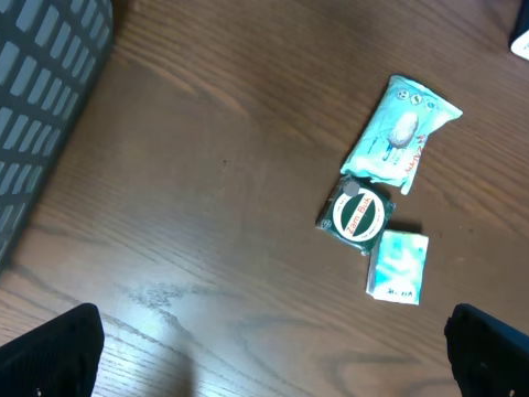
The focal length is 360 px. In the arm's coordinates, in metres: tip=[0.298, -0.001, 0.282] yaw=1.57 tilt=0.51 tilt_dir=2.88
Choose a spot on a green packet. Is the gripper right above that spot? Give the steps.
Green packet: pixel (355, 214)
Where the gripper would land: (231, 240)
Offset right in the picture ≈ 0.129 m
Offset up in the picture ≈ 0.029 m
Picture right, in the arm's axes = (cos(yaw), sin(yaw)) = (cos(1.57), sin(1.57)) = (0.001, 1.000)
Picture up, in the arm's axes = (-sin(yaw), cos(yaw)) = (-1.000, 0.001)
Move = offset right × picture right + offset up × picture up = 0.129 × (0.001, 1.000) + 0.029 × (-1.000, 0.001) = (-0.029, 0.129) m
New position = tip + move = (0.298, -0.001) + (-0.029, 0.129) = (0.269, 0.128) m
Distance to move = √((-0.029)² + 0.129²) = 0.132 m
Lined up (within 0.02 m)? 0.132 ≥ 0.02, so no
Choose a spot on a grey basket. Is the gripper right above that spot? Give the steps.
Grey basket: pixel (12, 55)
Where the gripper would land: (231, 240)
Offset right in the picture ≈ -0.138 m
Offset up in the picture ≈ 0.123 m
Picture right, in the arm's axes = (cos(yaw), sin(yaw)) = (cos(1.57), sin(1.57)) = (0.001, 1.000)
Picture up, in the arm's axes = (-sin(yaw), cos(yaw)) = (-1.000, 0.001)
Move = offset right × picture right + offset up × picture up = -0.138 × (0.001, 1.000) + 0.123 × (-1.000, 0.001) = (-0.123, -0.138) m
New position = tip + move = (0.298, -0.001) + (-0.123, -0.138) = (0.175, -0.139) m
Distance to move = √((-0.123)² + (-0.138)²) = 0.185 m
Lined up (within 0.02 m)? 0.185 ≥ 0.02, so no
